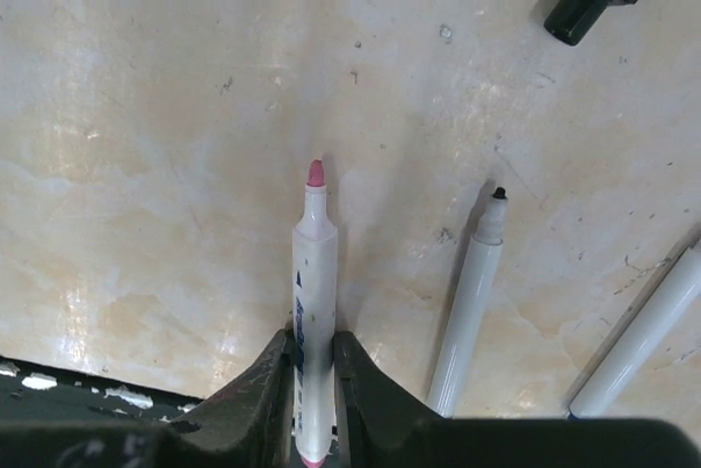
Relative to the hand, does the white pen barrel located at (x=679, y=289) fall on the left or right? Right
